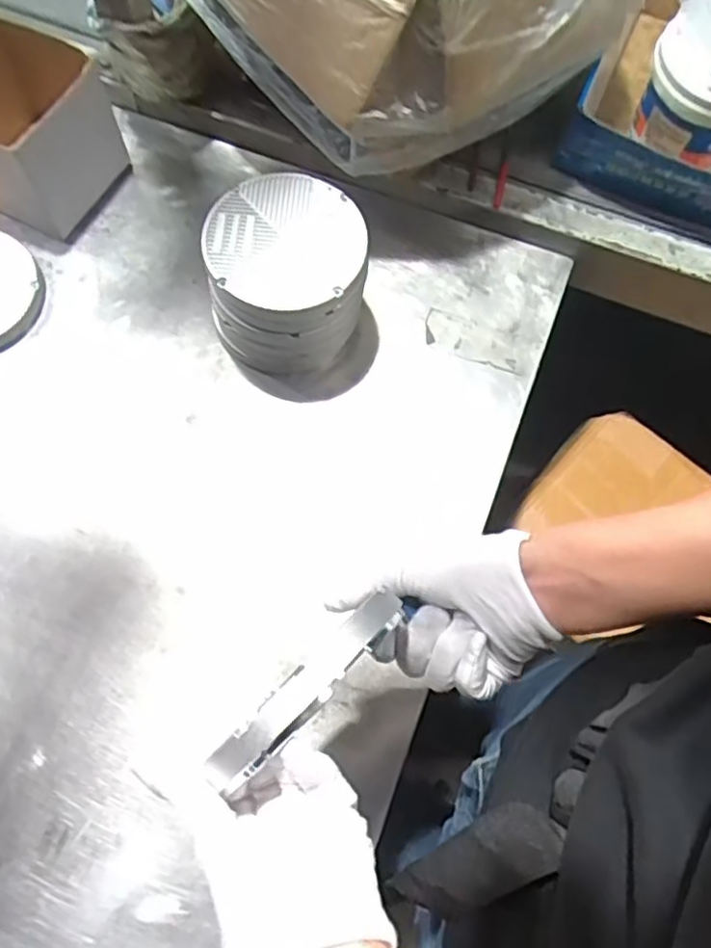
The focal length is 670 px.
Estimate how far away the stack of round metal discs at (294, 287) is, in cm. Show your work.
Edge pixels: (284, 172), (284, 378)
Physical size ≈ 19.6 cm
Size in pixels = 378 - 172 = 206 px
Depth = focal length · physical size / size in pixels = 670 · 19.6 / 206 = 63.7 cm
